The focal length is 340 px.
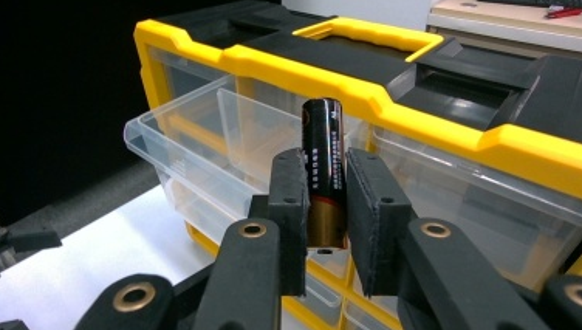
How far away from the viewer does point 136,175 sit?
168.4 centimetres

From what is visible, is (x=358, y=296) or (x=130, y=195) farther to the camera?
(x=130, y=195)

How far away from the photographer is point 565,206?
0.148m

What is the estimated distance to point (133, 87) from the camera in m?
1.452

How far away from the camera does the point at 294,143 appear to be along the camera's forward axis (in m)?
0.230

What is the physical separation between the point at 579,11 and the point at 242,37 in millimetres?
1316

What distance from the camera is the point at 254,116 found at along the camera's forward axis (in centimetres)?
24.3

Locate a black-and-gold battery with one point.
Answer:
(324, 174)

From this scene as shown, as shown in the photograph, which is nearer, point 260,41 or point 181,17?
point 260,41

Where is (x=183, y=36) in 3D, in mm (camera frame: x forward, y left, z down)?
(291, 94, -112)

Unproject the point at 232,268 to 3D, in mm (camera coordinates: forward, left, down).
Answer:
(59, 10, 18)

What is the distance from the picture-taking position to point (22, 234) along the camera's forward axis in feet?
1.069

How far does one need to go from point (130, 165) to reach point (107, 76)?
0.478 meters

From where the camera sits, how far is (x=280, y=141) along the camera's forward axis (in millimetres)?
238

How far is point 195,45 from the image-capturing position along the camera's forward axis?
284 mm

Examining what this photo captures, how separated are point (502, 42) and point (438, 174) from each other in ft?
3.848

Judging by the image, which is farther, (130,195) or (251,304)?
(130,195)

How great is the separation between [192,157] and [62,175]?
150.7 cm
